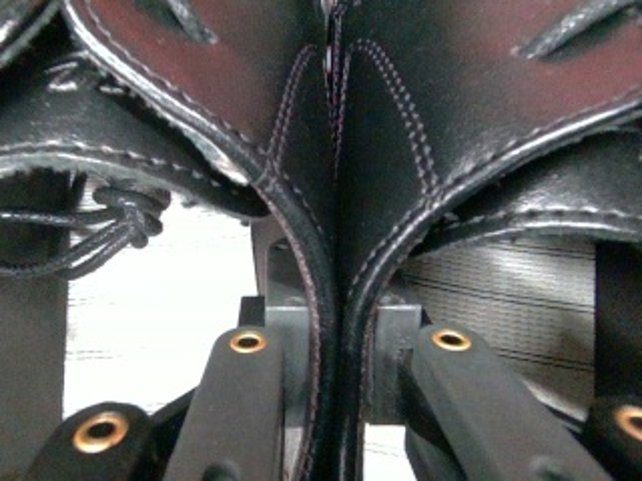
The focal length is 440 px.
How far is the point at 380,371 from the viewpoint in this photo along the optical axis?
8.0cm

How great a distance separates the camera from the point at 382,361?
80mm

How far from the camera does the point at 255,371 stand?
6.4cm

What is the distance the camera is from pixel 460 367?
0.068 meters

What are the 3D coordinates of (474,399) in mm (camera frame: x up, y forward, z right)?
(-22, 61, 21)

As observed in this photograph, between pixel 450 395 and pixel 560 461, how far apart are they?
0.015 meters

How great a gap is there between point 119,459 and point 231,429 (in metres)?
0.014

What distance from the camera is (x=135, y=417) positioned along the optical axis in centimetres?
5.7

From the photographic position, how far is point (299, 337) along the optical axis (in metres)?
0.077

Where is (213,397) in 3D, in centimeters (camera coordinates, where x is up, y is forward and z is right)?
(-2.2, 5.9, -1.5)

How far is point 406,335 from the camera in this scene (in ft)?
0.259

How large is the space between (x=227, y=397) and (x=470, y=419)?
3.2 centimetres

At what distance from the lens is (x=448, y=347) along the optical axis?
73 millimetres

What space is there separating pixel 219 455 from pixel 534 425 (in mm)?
39
